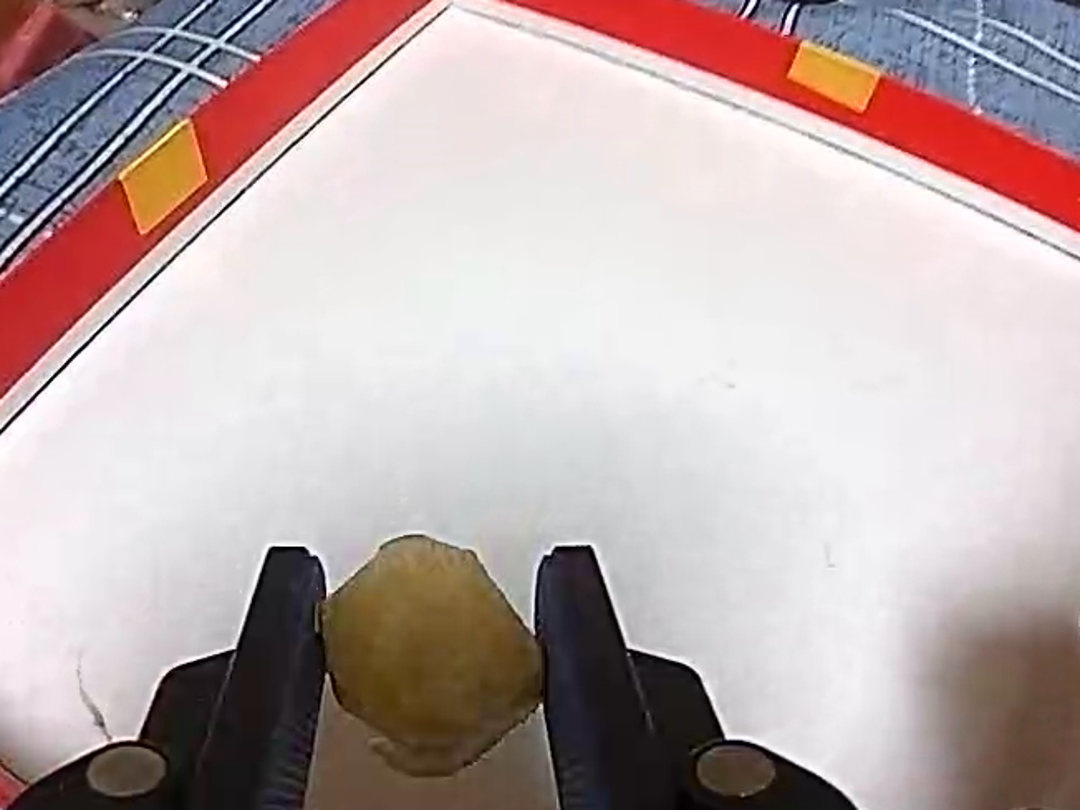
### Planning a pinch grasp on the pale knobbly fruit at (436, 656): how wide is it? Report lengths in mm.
22 mm

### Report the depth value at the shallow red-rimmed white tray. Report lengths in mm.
242 mm

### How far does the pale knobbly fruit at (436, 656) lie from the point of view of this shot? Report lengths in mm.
108 mm

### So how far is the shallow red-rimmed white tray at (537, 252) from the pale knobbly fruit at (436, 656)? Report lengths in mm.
147 mm

